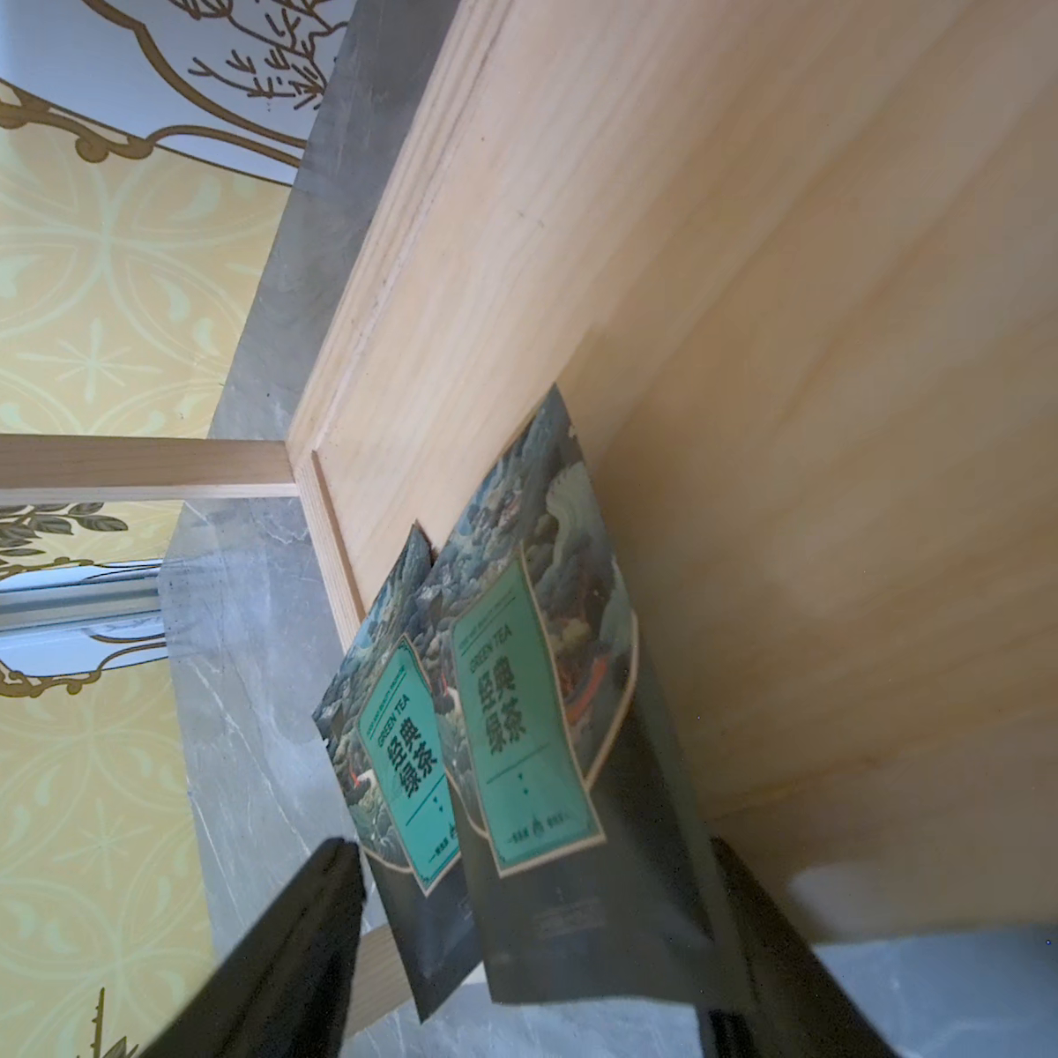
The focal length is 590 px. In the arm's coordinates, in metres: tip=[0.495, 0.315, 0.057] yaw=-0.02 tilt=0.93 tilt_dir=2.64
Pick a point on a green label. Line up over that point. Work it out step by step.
Green label: pixel (539, 813)
Going straight down, the gripper lands at: (578, 838)
Offset right in the picture ~ -0.010 m
Offset up in the picture ~ -0.001 m
Picture right, in the arm's axes = (cos(yaw), sin(yaw)) = (cos(-0.02), sin(-0.02)) = (1.000, -0.020)
Picture up, in the arm's axes = (-sin(yaw), cos(yaw)) = (0.020, 1.000)
Move = offset right * picture right + offset up * picture up = -0.010 * (1.000, -0.020) + (-0.001) * (0.020, 1.000) = (-0.010, -0.001) m
Target = tip + move = (0.495, 0.315) + (-0.010, -0.001) = (0.485, 0.314) m
Length of the move = sqrt((-0.010)**2 + (-0.001)**2) = 0.010 m
Already lined up (within 0.02 m)? 0.010 < 0.02, so yes
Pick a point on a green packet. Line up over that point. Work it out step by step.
Green packet: pixel (375, 718)
Going straight down, the gripper lands at: (578, 838)
Offset right in the picture ~ -0.084 m
Offset up in the picture ~ -0.007 m, ignoring height (the point only appears above the landing spot because of the viewpoint)
Picture right, in the arm's axes = (cos(yaw), sin(yaw)) = (cos(-0.02), sin(-0.02)) = (1.000, -0.020)
Picture up, in the arm's axes = (-sin(yaw), cos(yaw)) = (0.020, 1.000)
Move = offset right * picture right + offset up * picture up = -0.084 * (1.000, -0.020) + (-0.007) * (0.020, 1.000) = (-0.084, -0.005) m
Target = tip + move = (0.495, 0.315) + (-0.084, -0.005) = (0.411, 0.310) m
Length of the move = sqrt((-0.084)**2 + (-0.005)**2) = 0.084 m
Already lined up (within 0.02 m)? 0.084 >= 0.02, so no
